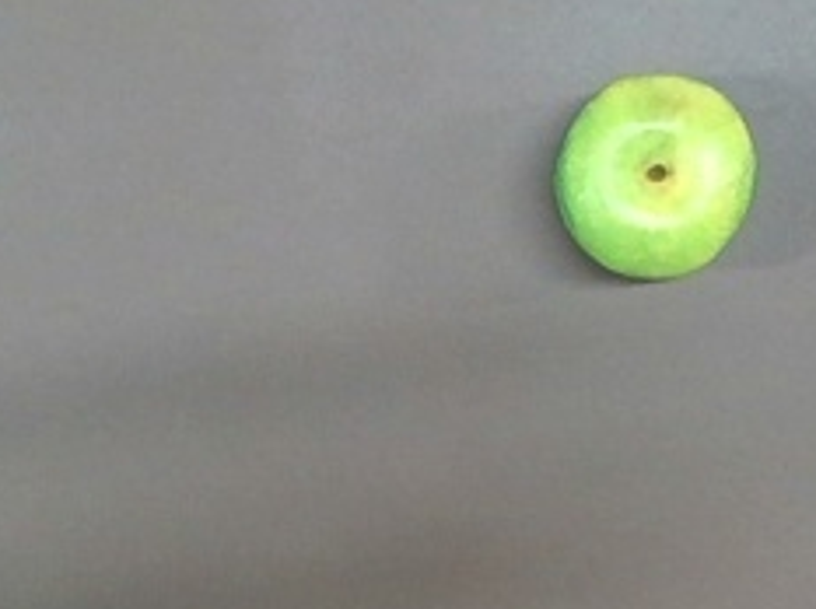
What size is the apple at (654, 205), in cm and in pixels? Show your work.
Physical size ≈ 7.7 cm
Endpoints: (654, 75), (654, 278)
Size in pixels = 278 - 75 = 203 px
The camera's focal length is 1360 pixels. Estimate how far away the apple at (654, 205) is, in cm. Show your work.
Depth = focal length * physical size / size in pixels = 1360 * 7.7 / 203 = 51.6 cm
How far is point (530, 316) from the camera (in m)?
0.584
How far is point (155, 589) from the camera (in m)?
0.615
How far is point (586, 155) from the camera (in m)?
0.513
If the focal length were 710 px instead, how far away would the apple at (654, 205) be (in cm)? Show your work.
Depth = focal length * physical size / size in pixels = 710 * 7.7 / 203 = 26.9 cm
